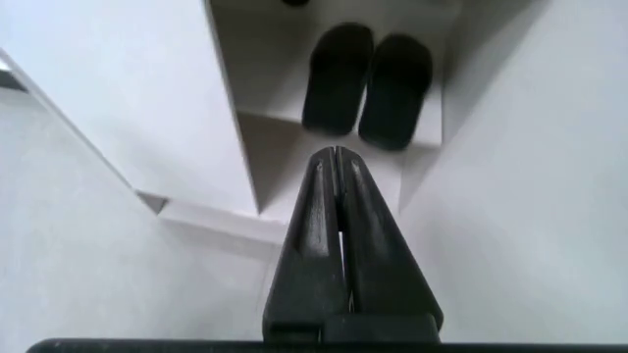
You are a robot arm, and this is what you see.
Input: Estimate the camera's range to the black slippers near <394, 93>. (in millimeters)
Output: 447 millimeters
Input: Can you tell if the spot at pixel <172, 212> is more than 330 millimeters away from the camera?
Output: Yep
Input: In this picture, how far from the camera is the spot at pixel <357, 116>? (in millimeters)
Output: 465 millimeters
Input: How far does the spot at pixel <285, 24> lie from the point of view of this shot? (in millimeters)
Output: 543 millimeters
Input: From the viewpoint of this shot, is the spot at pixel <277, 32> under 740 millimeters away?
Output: Yep
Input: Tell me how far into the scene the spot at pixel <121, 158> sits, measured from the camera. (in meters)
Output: 0.610 meters
